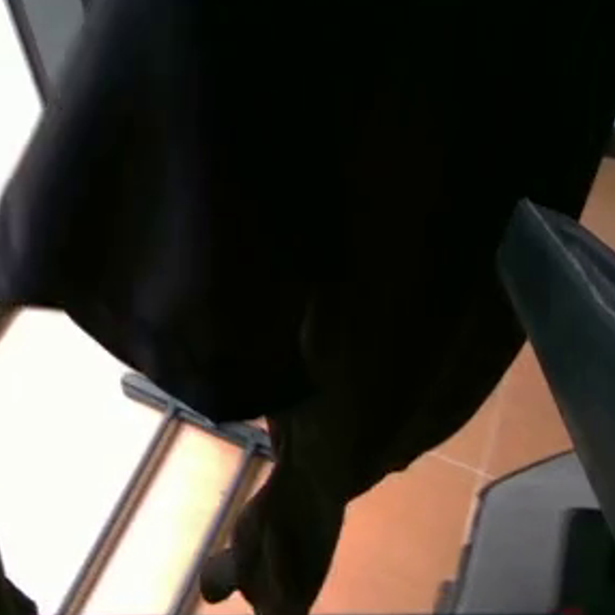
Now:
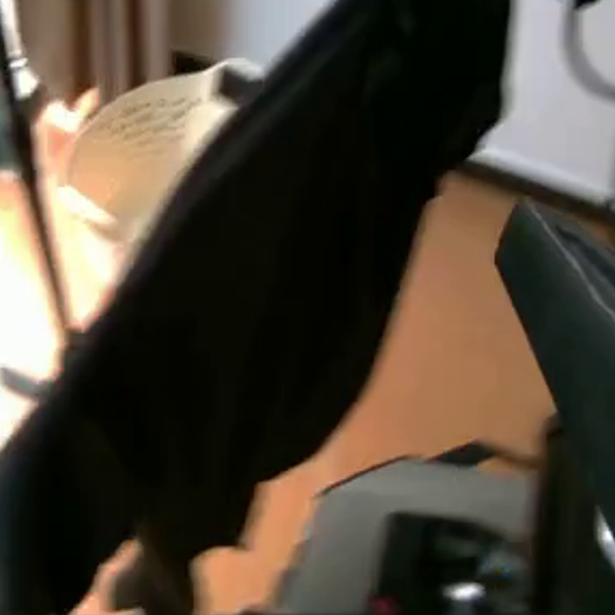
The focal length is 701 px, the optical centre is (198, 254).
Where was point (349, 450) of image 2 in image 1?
[508, 444]
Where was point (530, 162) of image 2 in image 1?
out of view
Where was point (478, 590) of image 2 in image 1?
out of view
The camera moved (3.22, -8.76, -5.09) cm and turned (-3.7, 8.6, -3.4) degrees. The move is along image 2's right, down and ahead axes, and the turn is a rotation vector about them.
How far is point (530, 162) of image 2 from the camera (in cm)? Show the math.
In image 1: out of view, so can't triangulate
Depth ≈ 156.3 cm
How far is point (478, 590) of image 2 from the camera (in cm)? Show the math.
In image 1: out of view, so can't triangulate
Depth ≈ 101.5 cm
